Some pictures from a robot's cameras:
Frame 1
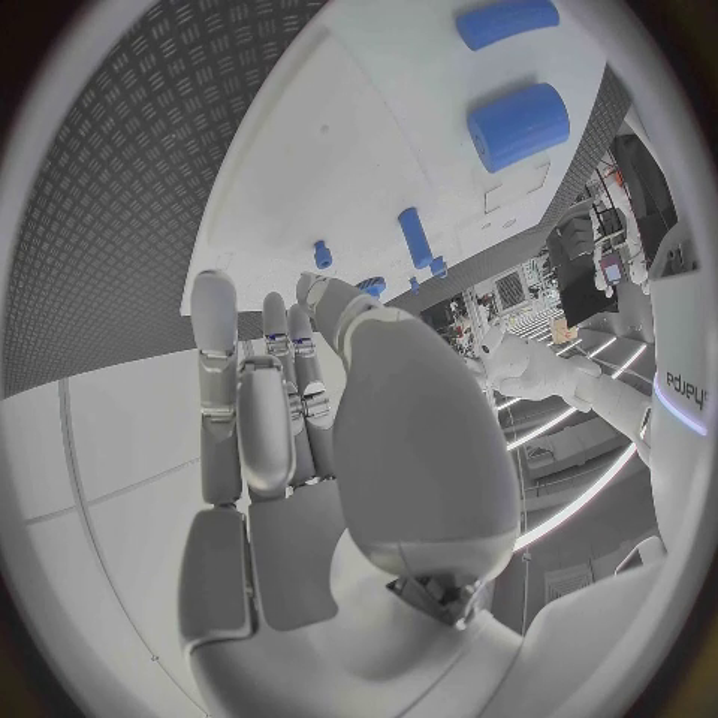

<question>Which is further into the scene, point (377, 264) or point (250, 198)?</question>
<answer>point (377, 264)</answer>
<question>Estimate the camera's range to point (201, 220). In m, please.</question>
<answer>0.101 m</answer>
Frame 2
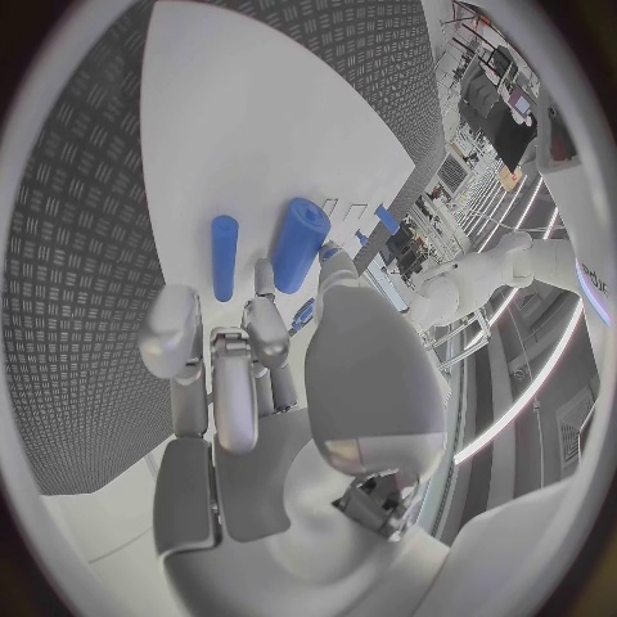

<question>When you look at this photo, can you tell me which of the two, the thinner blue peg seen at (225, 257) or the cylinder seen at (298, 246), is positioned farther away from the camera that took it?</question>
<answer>the cylinder</answer>
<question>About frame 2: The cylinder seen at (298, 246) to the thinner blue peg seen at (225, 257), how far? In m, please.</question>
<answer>0.050 m</answer>
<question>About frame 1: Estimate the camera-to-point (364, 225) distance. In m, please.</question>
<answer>0.147 m</answer>
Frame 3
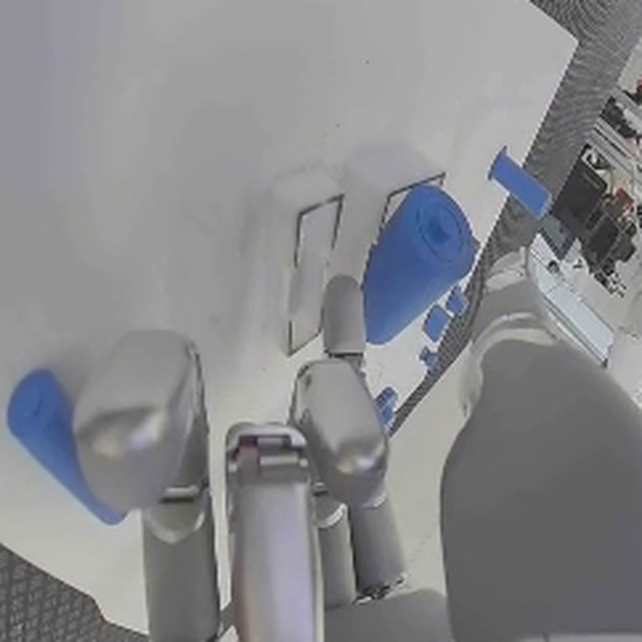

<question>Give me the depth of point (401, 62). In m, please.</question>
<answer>0.112 m</answer>
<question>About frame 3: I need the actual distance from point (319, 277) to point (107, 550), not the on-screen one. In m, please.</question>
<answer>0.122 m</answer>
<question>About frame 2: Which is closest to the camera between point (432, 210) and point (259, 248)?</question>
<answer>point (259, 248)</answer>
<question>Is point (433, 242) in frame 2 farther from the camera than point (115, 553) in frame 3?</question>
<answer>yes</answer>
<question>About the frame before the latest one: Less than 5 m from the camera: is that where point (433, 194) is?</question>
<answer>yes</answer>
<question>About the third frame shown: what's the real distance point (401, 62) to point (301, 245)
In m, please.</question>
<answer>0.062 m</answer>
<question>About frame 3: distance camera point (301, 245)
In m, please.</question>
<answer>0.112 m</answer>
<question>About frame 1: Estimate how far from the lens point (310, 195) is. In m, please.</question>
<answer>0.103 m</answer>
